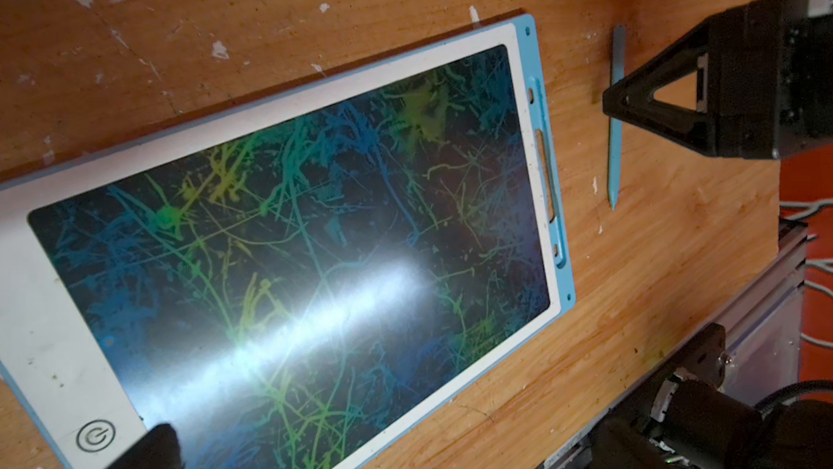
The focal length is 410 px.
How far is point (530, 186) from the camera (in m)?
0.260
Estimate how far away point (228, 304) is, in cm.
18.3
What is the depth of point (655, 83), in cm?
24.7
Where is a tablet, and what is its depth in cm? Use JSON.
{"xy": [265, 278], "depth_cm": 18.9}
